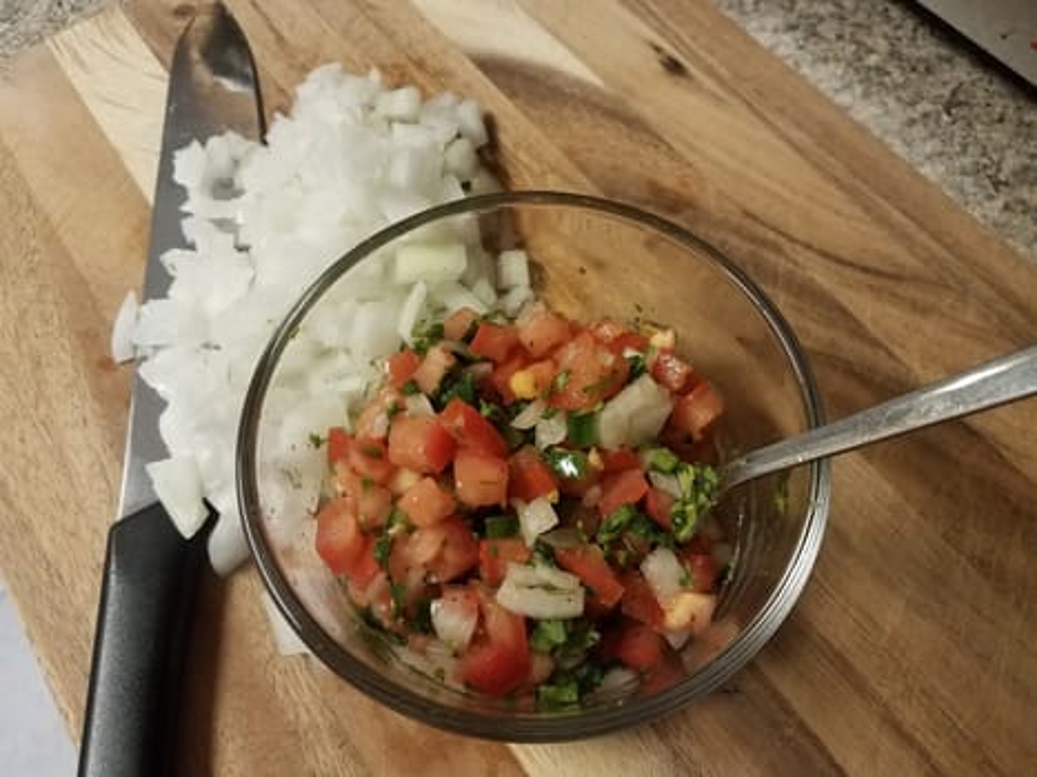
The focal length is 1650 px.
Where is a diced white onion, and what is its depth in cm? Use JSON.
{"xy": [180, 491], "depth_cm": 44.8}
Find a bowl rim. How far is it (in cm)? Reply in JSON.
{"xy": [534, 722], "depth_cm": 40.2}
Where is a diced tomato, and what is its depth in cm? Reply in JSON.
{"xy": [496, 653], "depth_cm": 40.4}
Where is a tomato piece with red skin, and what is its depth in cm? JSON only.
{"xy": [587, 374], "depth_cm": 42.6}
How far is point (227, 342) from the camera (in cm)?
47.4
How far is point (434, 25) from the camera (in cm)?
53.8
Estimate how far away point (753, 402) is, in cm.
45.4
